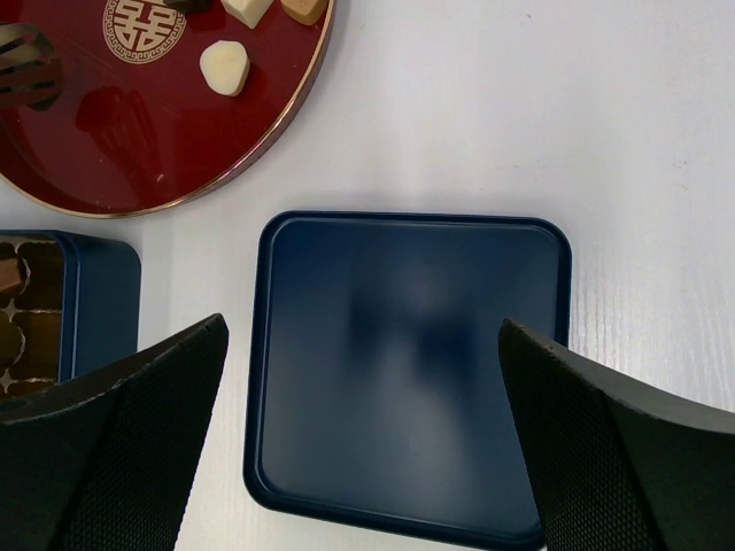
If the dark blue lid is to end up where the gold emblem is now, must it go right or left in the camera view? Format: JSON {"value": "left"}
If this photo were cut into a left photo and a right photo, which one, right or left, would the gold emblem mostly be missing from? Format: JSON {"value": "right"}
